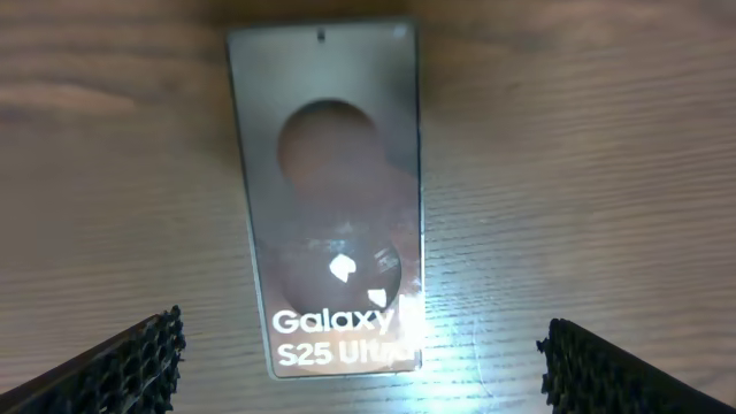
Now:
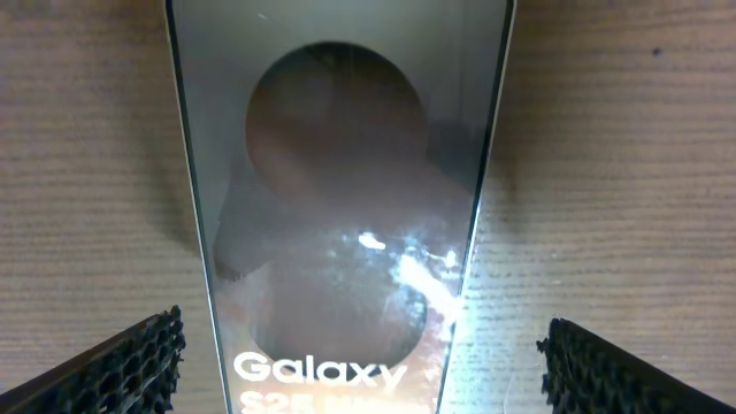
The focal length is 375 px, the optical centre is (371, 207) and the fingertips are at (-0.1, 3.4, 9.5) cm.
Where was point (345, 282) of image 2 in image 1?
[345, 254]
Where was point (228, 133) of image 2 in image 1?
[266, 158]
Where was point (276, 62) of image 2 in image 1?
[292, 115]
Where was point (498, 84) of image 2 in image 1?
[419, 111]
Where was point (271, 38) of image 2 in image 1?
[289, 101]
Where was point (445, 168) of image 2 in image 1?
[395, 164]
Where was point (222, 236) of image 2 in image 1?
[266, 226]
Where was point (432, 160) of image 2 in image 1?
[387, 160]
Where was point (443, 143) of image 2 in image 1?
[393, 149]
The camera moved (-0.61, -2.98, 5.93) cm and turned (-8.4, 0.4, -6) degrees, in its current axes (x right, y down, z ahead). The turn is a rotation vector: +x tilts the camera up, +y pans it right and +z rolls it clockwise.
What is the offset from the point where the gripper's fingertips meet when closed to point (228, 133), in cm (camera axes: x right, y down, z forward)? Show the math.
Match in image 1: (266, 158)
Lens distortion: small
With the camera's turn undone = (266, 158) rotated by (8.4, -0.4, 6) degrees = (269, 89)
Shift in y = 89 - 133 = -44 px
Pixels from centre = 89 - 207 = -118 px
Depth = (focal length · move down - pixels from centre · move ahead) / shift = (375 · (-2.98) - (-118) · 5.93) / (-44) = (-1117.5 - (-699.74)) / (-44) = -417.76 / (-44) = 9.5 cm
Right of the camera = (x - centre x) · depth / focal length = (228 - 371) · 9.5 / 375 = -3.6 cm
Down from the camera = (y - centre y) · depth / focal length = (133 - 207) · 9.5 / 375 = -1.9 cm
From the fingertips = (right, down, depth) - fingertips = (-3.6, -1.9, 9.5) - (-0.1, 3.4, 9.5) = (-3.5, -5.3, 0.0) cm
Is that point where the fingertips would close? no
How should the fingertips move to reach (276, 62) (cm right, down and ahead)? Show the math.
Match in image 1: (292, 115)
Lens distortion: small
With the camera's turn undone = (292, 115) rotated by (8.4, -0.4, 6) degrees = (299, 45)
Shift in x = 299 - 276 = 23 px
Pixels from centre = 299 - 371 = -72 px
Depth = (focal length · move right - pixels from centre · move ahead) / shift = (375 · (-0.61) - (-72) · 5.93) / 23 = (-228.75 - (-426.96)) / 23 = 198.21 / 23 = 8.6 cm
Right of the camera = (x - centre x) · depth / focal length = (276 - 371) · 8.6 / 375 = -2.2 cm
Down from the camera = (y - centre y) · depth / focal length = (62 - 207) · 8.6 / 375 = -3.3 cm
From the fingertips = (right, down, depth) - fingertips = (-2.2, -3.3, 8.6) - (-0.1, 3.4, 9.5) = (-2.1, -6.7, -0.9) cm
Is that point where the fingertips would close? no
